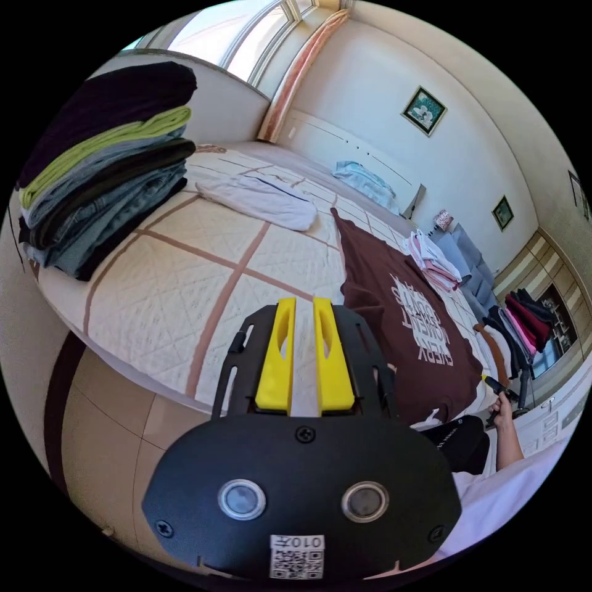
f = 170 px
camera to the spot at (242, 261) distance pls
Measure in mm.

260 mm.

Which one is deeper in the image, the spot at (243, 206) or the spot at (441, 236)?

The spot at (441, 236).

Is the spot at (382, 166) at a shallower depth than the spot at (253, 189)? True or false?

False.

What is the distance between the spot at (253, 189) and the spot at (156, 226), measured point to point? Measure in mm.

311 mm.

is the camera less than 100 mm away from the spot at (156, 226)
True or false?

False.

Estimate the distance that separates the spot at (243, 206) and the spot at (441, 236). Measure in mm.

2978 mm.

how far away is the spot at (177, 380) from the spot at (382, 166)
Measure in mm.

2645 mm.

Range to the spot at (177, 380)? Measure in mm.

167 mm.

